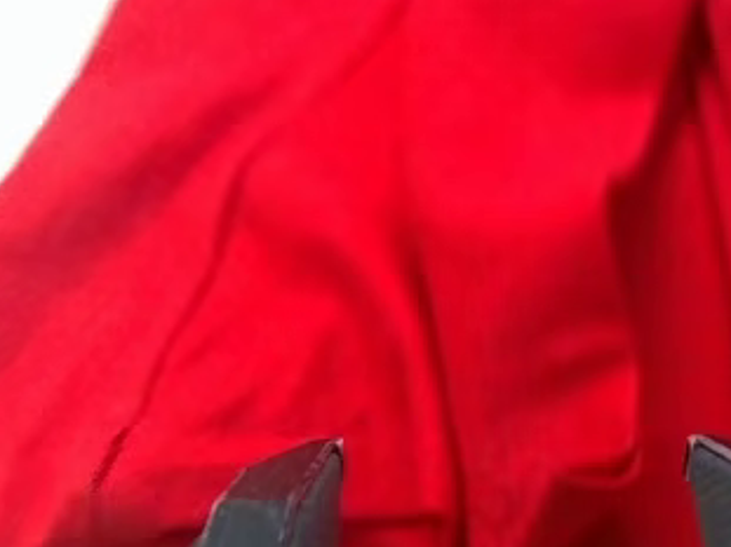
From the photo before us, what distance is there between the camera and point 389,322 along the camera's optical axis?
131mm

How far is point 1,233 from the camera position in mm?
162

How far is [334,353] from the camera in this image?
0.133 meters

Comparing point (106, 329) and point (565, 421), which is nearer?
point (565, 421)

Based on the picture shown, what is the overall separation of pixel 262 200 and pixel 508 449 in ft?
0.207

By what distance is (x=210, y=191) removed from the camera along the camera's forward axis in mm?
160

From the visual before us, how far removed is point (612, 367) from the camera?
0.111 m

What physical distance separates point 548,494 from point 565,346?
0.061 feet

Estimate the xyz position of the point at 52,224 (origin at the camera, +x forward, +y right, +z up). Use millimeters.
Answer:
(161, -52, 8)

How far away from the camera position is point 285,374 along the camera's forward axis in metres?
0.134

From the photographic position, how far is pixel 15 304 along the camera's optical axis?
0.156 meters

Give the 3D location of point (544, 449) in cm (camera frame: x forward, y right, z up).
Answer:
(10.8, 2.1, -2.1)

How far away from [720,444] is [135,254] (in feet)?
0.339

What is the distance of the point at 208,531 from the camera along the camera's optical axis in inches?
2.87

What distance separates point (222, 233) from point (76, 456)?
0.139 ft

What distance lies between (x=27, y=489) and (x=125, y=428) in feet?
0.054

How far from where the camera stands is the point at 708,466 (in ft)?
0.289

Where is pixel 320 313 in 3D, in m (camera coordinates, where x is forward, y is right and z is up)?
(0.138, -0.006, -0.006)

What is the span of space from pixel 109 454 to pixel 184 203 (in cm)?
4.7
